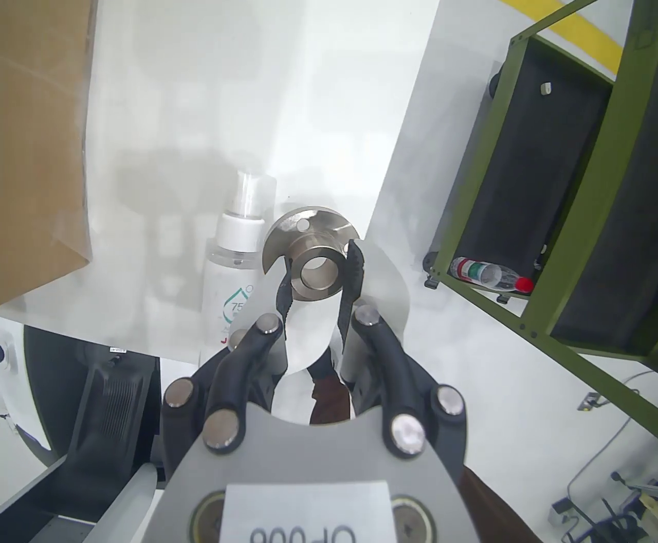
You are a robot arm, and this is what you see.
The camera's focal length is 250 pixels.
Question: The red-cap bottle at column 488, row 275 is less than 290 millimetres from camera, true? (Y/N)
Answer: N

Question: The point at column 577, row 386 is it farther from camera than the metal flange at column 308, row 221? (Y/N)
Answer: Y

Question: dist the metal flange at column 308, row 221 to the red-cap bottle at column 488, row 275? Report lengths in mm.
Answer: 651 millimetres

Question: What's the z-distance of the point at column 174, row 114 from the camera? Report lengths in mm.
Answer: 149 millimetres

Question: What distance is the point at column 141, row 155 from the camera at? Report lengths in mm.
Answer: 156 millimetres

Question: I need to know: is the point at column 386, row 408 nearer the camera than the point at column 69, row 369 is? (Y/N)
Answer: Y

